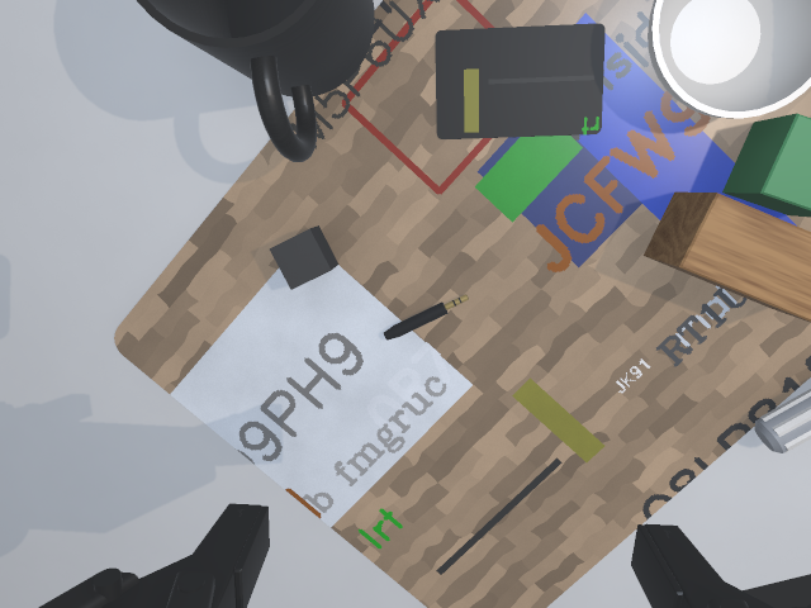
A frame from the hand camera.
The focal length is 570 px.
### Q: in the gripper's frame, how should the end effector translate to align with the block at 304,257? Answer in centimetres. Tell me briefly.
Shift 6.8 cm left and 2.8 cm up.

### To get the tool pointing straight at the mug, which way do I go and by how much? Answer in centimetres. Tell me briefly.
Go 5.4 cm left and 12.0 cm up.

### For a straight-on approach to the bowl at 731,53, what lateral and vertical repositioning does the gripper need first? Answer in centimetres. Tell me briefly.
Move 14.7 cm right and 12.8 cm up.

